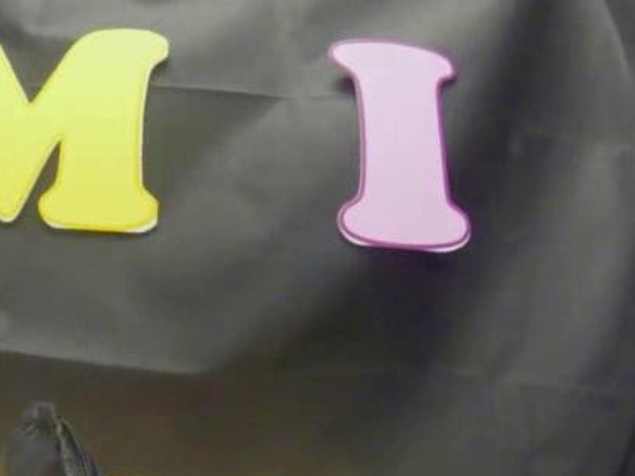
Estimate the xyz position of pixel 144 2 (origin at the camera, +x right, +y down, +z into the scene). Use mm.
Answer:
(-208, -411, 664)

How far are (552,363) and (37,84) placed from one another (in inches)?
32.63

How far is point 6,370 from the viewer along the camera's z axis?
526mm

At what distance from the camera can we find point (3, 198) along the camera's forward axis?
0.573m

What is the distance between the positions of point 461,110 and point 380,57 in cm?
12.9

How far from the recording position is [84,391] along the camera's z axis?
0.548 meters

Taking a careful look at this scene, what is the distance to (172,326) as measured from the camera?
22.98 inches

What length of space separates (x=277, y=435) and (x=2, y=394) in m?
0.367

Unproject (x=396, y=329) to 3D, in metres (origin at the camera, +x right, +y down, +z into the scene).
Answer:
(0.103, 0.124, 0.637)

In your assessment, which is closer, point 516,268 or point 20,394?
point 20,394

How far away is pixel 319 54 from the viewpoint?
680 mm

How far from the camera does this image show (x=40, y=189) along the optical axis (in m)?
0.587

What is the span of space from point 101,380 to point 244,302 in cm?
20.9

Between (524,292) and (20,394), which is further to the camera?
(524,292)

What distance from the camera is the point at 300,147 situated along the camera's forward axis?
2.113 feet

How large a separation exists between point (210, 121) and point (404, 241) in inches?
11.46

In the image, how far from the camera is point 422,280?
2.112ft

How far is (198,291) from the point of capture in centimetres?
59.7

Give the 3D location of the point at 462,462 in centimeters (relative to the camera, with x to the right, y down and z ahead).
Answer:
(22.9, 32.6, 63.7)

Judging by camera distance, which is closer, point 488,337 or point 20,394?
point 20,394

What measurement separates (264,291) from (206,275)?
74mm
